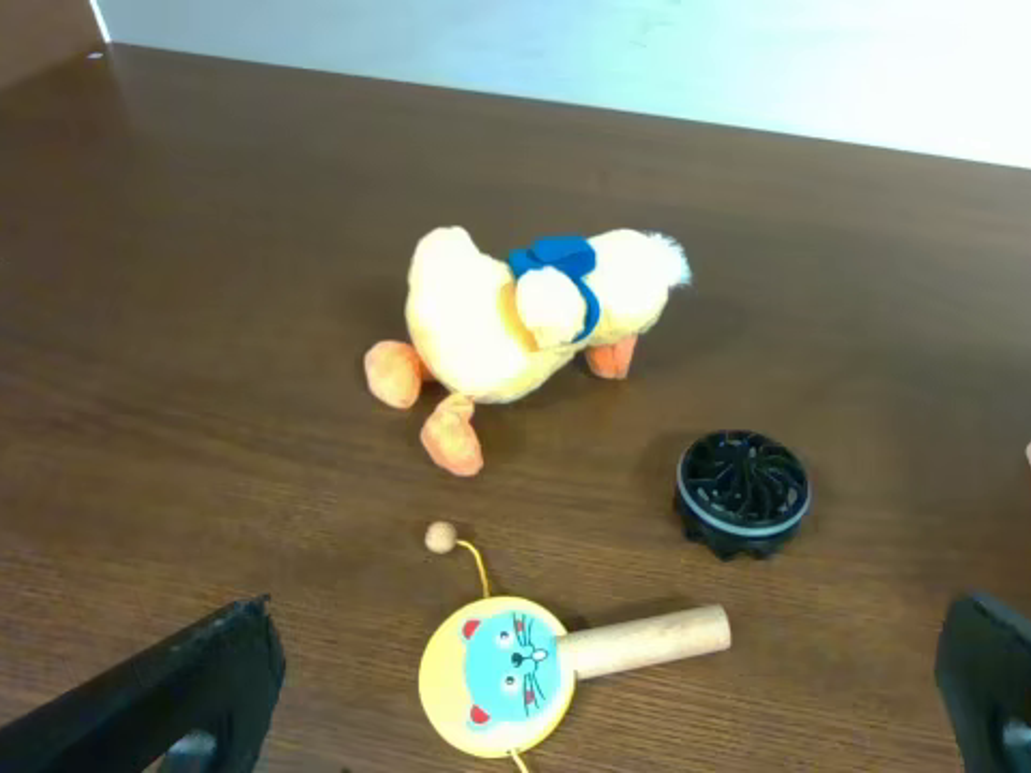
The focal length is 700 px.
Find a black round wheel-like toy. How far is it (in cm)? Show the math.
Position in the image: (744, 492)
Edge pixels: (677, 496), (810, 496)
Apparent size = 810 - 677 = 133 px
Real size ≈ 5.1 cm
Depth = focal length · real size / apparent size = 700 · 5.1 / 133 = 26.8 cm
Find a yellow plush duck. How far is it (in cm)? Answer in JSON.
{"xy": [505, 318], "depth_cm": 28.0}
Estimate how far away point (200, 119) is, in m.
0.519
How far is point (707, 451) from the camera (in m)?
0.282
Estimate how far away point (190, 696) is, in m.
0.076
